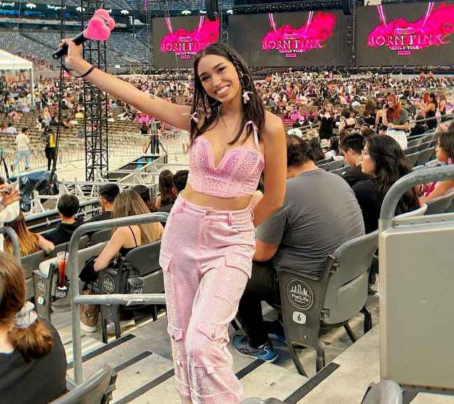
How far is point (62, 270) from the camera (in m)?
3.143
